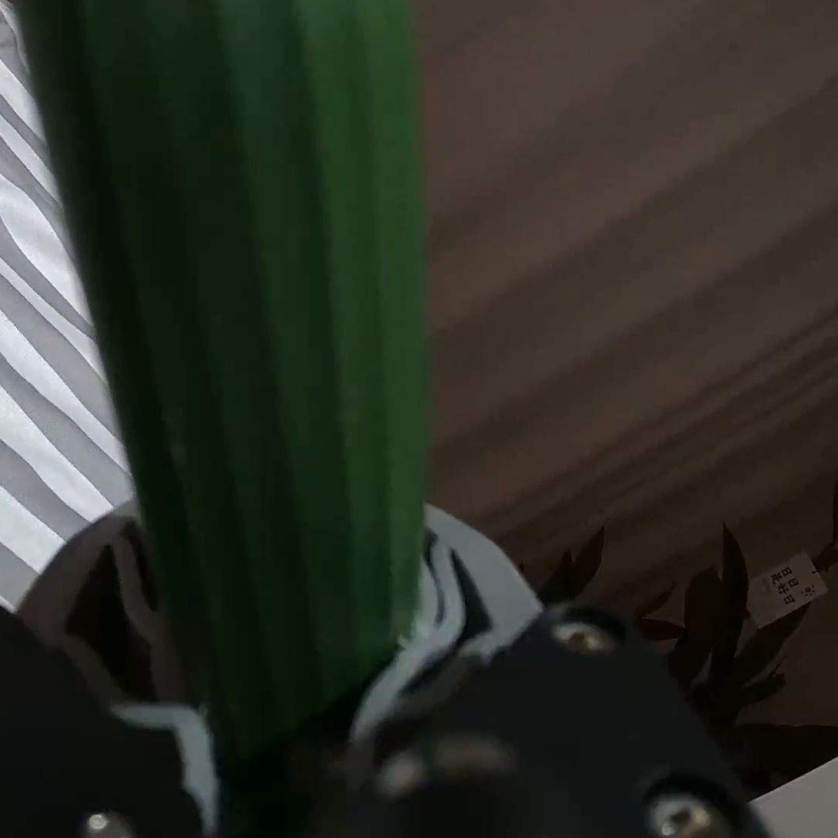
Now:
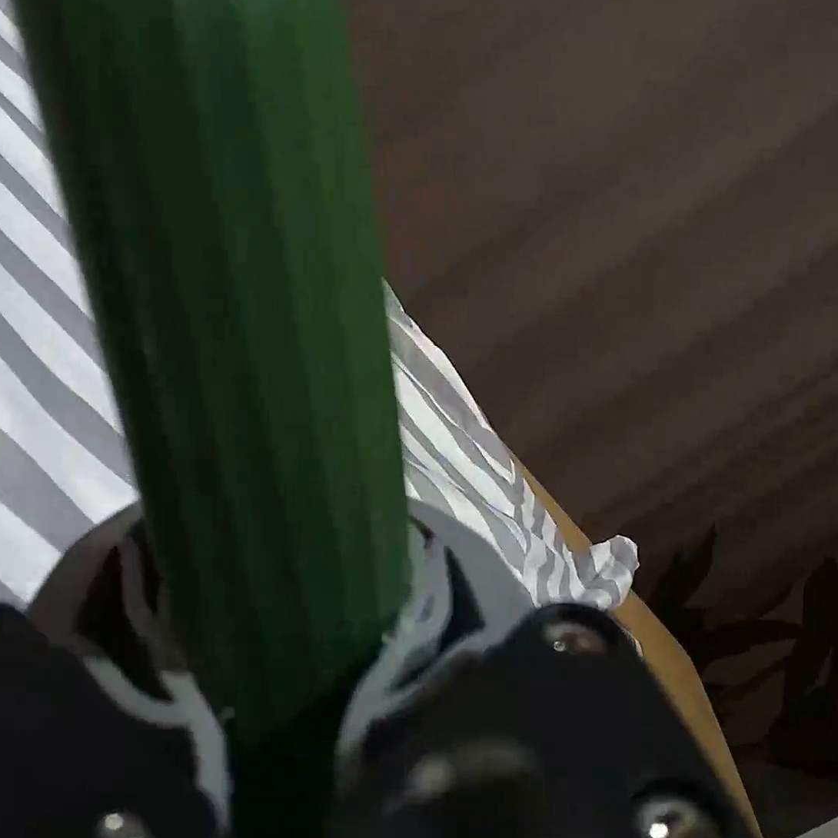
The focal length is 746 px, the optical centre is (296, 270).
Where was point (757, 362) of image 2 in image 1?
[652, 375]
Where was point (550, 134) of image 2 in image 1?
[466, 149]
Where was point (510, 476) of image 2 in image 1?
hidden
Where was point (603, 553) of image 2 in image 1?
hidden
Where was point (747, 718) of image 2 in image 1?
hidden
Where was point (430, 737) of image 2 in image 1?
on the gripper
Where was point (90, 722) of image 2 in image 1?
on the gripper
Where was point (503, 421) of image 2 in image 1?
hidden
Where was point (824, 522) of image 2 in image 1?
[711, 526]
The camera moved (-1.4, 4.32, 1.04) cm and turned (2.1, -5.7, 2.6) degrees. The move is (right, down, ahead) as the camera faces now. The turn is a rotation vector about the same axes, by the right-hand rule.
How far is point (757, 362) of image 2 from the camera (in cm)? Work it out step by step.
In image 1: (652, 375)
Lens distortion: too large to triangulate
Depth by eye ≈ 115.0 cm
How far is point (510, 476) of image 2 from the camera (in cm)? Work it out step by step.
In image 1: hidden, so can't triangulate
Depth by eye ≈ 45.9 cm
